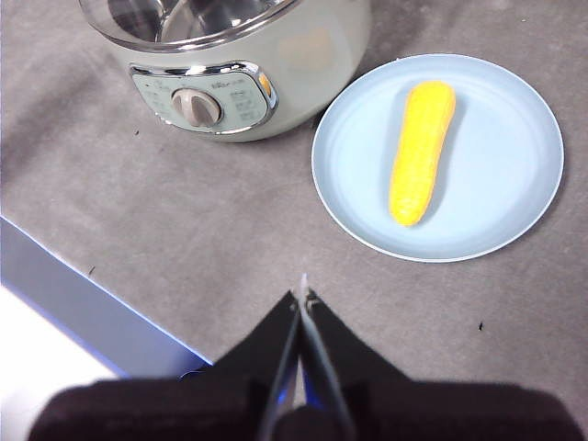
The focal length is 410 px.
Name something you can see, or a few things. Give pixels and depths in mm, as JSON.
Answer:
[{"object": "steamer", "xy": [303, 73], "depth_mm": 345}, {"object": "plate", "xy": [515, 138], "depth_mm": 358}]

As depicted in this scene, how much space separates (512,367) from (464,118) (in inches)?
8.40

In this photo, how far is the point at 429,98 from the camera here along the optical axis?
352 mm

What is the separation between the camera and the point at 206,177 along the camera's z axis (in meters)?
0.416

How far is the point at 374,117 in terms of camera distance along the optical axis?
39.6cm

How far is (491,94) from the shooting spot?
374 millimetres

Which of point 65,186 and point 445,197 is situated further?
point 65,186

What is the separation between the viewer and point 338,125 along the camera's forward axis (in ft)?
1.285

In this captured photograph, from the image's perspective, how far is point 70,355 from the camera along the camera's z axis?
1.244ft

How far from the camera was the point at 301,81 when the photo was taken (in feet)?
1.148

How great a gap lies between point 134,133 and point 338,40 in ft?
0.818

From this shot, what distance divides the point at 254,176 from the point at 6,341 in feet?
0.932

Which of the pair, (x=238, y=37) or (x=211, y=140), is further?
(x=211, y=140)

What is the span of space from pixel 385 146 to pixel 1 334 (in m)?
0.409

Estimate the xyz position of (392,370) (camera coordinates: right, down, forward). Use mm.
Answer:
(18, 31, 84)

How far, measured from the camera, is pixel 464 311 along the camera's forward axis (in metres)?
0.314

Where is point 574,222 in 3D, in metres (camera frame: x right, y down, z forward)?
(0.213, 0.003, 0.325)

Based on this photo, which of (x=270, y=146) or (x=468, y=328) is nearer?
(x=468, y=328)
